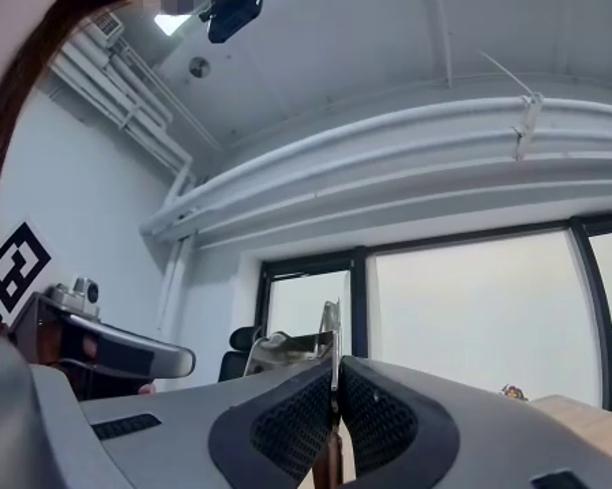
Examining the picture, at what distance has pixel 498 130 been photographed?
670mm

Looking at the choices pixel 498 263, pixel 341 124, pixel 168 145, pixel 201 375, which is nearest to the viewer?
pixel 498 263

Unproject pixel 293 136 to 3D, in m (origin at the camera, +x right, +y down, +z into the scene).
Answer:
(-0.141, -1.053, 1.919)

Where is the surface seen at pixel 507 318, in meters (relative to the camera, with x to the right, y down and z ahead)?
(1.197, 0.437, 0.831)

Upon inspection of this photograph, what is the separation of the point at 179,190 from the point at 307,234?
139.9 centimetres

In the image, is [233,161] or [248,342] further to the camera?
[233,161]

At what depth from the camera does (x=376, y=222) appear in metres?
1.20

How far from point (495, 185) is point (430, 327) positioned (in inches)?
38.64

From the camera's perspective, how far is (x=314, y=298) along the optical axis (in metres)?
1.55

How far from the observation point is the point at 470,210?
929mm

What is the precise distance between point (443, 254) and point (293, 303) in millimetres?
1196

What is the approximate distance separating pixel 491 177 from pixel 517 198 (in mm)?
206

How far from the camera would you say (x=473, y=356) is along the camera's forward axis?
867 mm

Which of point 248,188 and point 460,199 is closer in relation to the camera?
point 460,199

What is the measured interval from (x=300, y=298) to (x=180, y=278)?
111.2 cm

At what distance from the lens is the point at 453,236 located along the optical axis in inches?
45.98

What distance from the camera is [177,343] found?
170.8 cm

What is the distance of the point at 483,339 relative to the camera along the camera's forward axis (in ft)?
2.86

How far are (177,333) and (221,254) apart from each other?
865mm

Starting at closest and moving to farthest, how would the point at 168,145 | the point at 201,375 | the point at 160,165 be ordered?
the point at 201,375
the point at 168,145
the point at 160,165

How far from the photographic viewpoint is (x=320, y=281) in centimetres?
157.7

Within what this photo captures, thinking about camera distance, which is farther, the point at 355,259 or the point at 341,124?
the point at 341,124

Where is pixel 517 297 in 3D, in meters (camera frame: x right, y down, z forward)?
(1.279, 0.316, 0.836)
